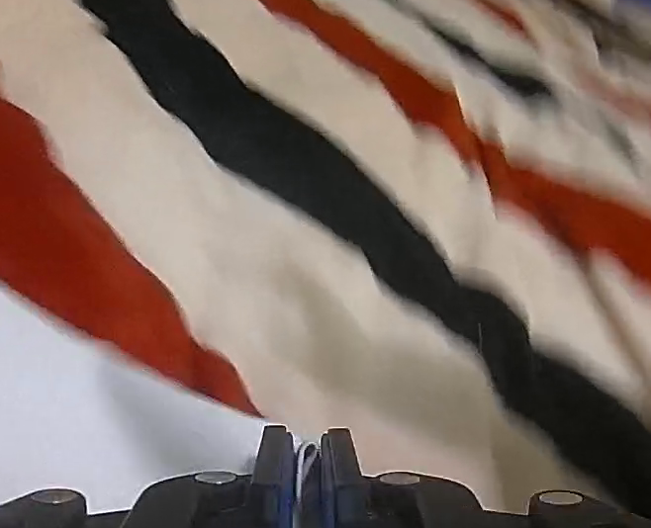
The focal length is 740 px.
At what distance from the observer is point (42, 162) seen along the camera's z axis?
0.364 m

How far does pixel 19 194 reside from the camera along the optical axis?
332 millimetres

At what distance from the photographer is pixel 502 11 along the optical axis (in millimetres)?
985

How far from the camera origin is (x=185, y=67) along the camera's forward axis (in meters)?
0.539

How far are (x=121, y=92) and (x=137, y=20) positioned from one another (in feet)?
0.466

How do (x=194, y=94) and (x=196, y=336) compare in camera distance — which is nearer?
(x=196, y=336)

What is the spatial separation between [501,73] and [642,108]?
209mm

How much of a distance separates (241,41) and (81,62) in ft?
0.547

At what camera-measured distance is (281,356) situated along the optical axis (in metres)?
0.292

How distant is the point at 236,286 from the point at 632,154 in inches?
19.53

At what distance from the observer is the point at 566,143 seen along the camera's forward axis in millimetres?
642

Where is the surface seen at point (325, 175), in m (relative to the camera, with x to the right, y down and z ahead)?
(0.000, -0.054, 0.449)

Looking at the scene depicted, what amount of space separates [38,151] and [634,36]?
928 millimetres

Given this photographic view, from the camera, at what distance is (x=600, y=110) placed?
0.770 meters

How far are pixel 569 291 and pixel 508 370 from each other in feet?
0.382

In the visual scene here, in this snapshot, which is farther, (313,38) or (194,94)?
(313,38)

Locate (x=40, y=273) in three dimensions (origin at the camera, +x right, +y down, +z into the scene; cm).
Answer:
(-11.6, 0.4, 28.7)

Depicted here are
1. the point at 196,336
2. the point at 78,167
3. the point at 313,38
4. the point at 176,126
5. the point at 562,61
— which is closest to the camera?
the point at 196,336

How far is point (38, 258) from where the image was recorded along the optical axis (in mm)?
295

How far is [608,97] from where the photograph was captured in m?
0.822

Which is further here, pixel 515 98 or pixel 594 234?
pixel 515 98

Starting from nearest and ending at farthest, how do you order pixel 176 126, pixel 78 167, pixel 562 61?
pixel 78 167 → pixel 176 126 → pixel 562 61

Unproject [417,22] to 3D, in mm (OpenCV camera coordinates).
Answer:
(105, -276, 813)
